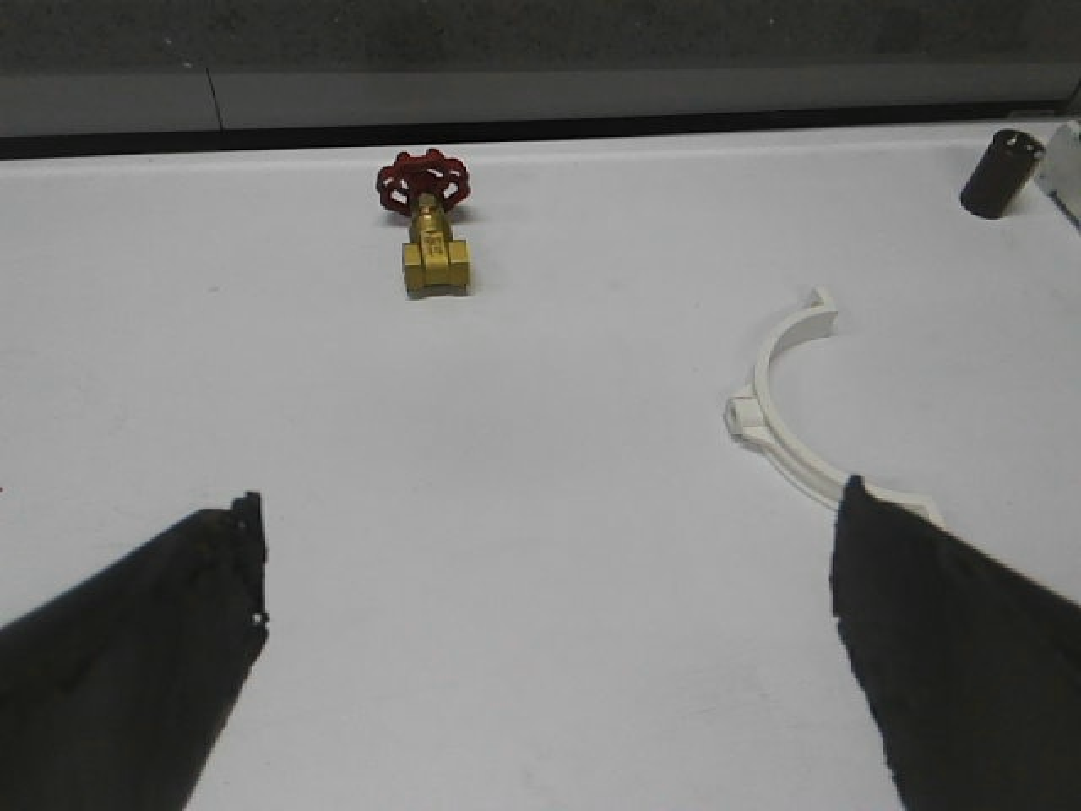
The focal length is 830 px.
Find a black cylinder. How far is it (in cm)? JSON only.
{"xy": [1007, 164], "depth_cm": 49.8}
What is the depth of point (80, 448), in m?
0.369
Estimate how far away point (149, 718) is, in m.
0.082
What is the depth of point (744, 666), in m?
0.330
